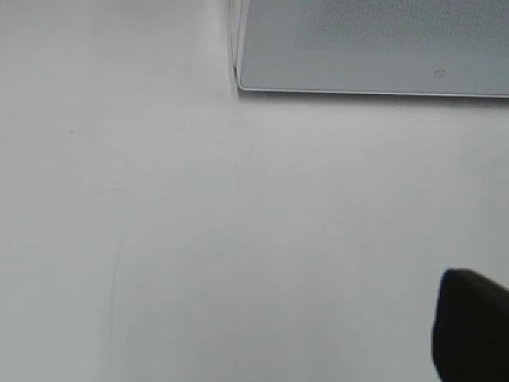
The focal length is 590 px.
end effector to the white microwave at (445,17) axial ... 15.1 inches
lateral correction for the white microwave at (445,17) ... 7.5 inches right
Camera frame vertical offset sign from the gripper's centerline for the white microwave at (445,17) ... up
